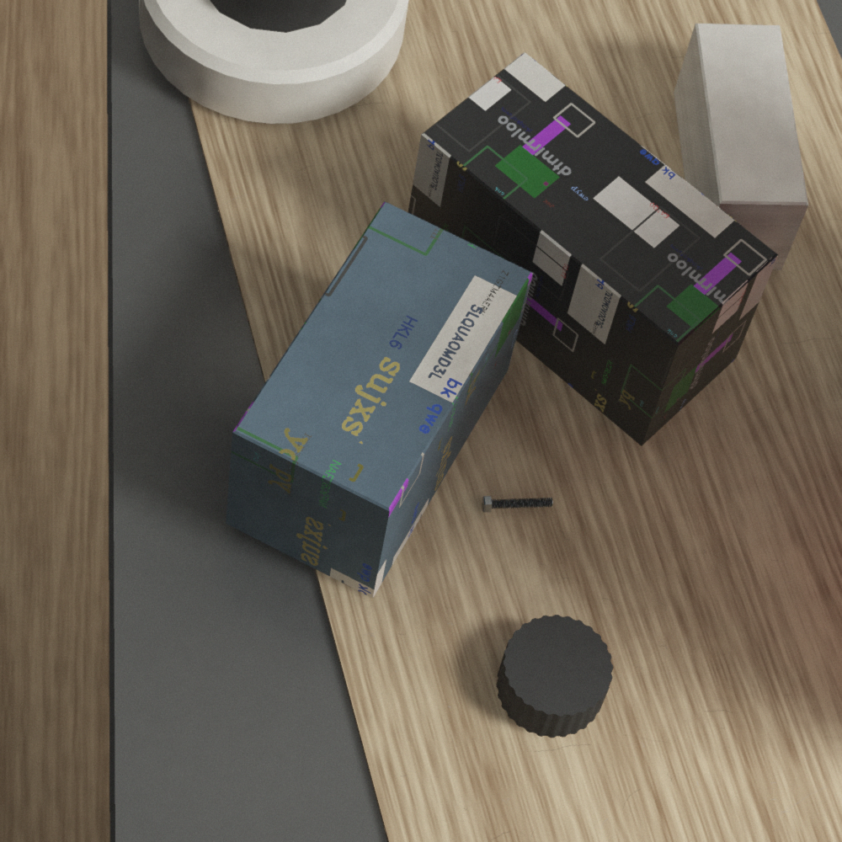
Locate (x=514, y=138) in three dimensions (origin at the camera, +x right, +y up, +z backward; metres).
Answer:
(0.036, 0.110, -0.948)

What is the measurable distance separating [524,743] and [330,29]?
0.315 meters

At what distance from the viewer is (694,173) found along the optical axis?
1.025 metres

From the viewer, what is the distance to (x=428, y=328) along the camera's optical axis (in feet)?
2.975

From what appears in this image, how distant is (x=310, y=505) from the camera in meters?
0.893

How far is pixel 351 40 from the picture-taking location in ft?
3.342

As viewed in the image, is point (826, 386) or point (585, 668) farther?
point (826, 386)

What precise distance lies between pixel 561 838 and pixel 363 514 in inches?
5.47

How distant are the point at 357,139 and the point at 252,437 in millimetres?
207

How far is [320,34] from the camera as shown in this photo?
3.342ft

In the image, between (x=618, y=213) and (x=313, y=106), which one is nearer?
(x=618, y=213)

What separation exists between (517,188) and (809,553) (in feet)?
0.604

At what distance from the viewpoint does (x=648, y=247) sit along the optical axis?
36.57 inches

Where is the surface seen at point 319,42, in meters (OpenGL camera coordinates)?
(-0.042, 0.158, -1.016)

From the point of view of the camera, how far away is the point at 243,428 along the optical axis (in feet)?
2.878

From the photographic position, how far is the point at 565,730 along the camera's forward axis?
90.2 centimetres

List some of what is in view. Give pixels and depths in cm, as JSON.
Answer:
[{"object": "box", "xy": [375, 398], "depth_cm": 88.9}, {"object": "bolt", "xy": [514, 503], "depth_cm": 95.1}]
